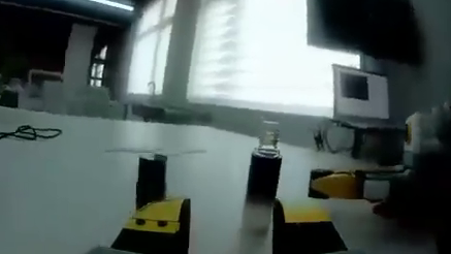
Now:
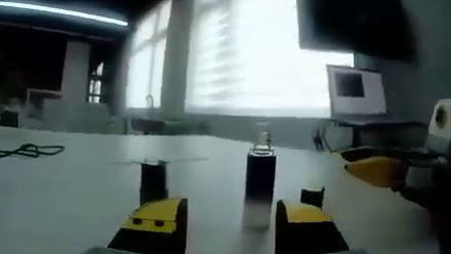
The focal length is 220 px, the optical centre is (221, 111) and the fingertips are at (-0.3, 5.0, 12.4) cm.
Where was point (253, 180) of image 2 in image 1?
[255, 180]
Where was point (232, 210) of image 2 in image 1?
[231, 207]
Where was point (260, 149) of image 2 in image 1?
[265, 149]
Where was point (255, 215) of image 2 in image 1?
[256, 216]
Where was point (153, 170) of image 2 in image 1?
[152, 166]
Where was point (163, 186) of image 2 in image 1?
[163, 182]
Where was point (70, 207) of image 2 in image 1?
[64, 195]
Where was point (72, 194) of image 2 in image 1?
[67, 182]
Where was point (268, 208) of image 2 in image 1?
[269, 209]
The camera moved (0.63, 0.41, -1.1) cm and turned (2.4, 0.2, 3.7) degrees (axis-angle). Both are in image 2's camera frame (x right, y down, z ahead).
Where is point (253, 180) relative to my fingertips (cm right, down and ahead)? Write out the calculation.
In image 1: (255, 180)
Lens distortion: small
Corrected for the turn = (255, 180) rotated by (-2.4, -0.2, -3.7) degrees = (259, 188)
Disparity in y = 188 - 180 = 8 px, too small to triangulate
Depth by eye ≈ 21.7 cm
Right of the camera ≈ 3.2 cm
Down from the camera ≈ 7.1 cm
Offset = (right, down, depth) - fingertips = (3.2, 7.1, 21.7) - (-0.3, 5.0, 12.4) = (3.5, 2.1, 9.3) cm
Would the fingertips close on that exact spot? no
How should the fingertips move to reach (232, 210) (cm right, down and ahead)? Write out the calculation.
In image 1: (231, 207)
Lens distortion: small
Corrected for the turn = (231, 207) rotated by (-2.4, -0.2, -3.7) degrees = (237, 217)
Disparity in y = 217 - 210 = 7 px, too small to triangulate
Depth by eye ≈ 27.1 cm
Right of the camera ≈ 1.5 cm
Down from the camera ≈ 13.1 cm
Offset = (right, down, depth) - fingertips = (1.5, 13.1, 27.1) - (-0.3, 5.0, 12.4) = (1.8, 8.1, 14.7) cm
Would the fingertips close on that exact spot? no
